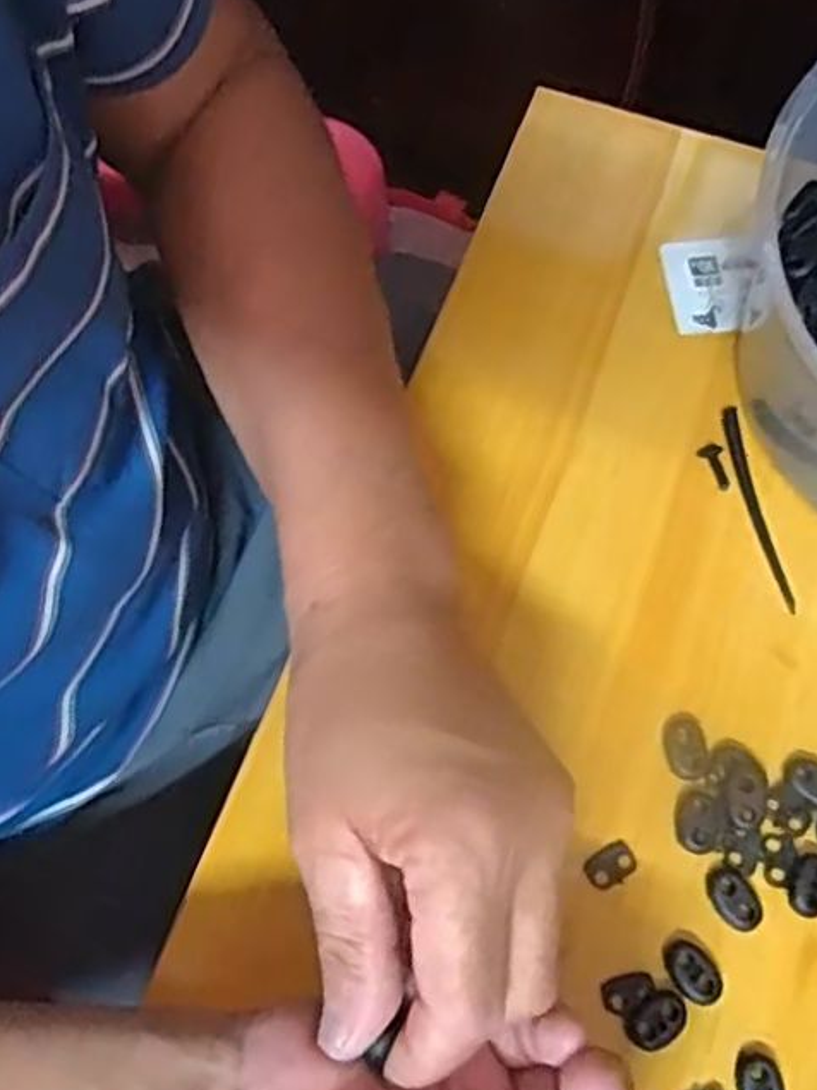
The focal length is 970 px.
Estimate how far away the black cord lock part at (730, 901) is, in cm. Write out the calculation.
Opposite edges: (714, 864), (752, 930)
Actual size ≈ 2.7 cm
Size in pixels = √((752 − 714)² + (930 − 864)²) = 76 px
Depth = focal length × actual size ÷ size in pixels = 970 × 2.7 ÷ 76 = 34.5 cm
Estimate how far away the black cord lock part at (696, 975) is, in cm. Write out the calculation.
Opposite edges: (672, 937), (712, 1004)
Actual size ≈ 2.7 cm
Size in pixels = √((712 − 672)² + (1004 − 937)²) = 78 px
Depth = focal length × actual size ÷ size in pixels = 970 × 2.7 ÷ 78 = 33.6 cm
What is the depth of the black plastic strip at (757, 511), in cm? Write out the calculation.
Opposite edges: (724, 407), (789, 612)
Actual size ≈ 8.9 cm
Size in pixels = √((789 − 724)² + (612 − 407)²) = 215 px
Depth = focal length × actual size ÷ size in pixels = 970 × 8.9 ÷ 215 = 40.2 cm
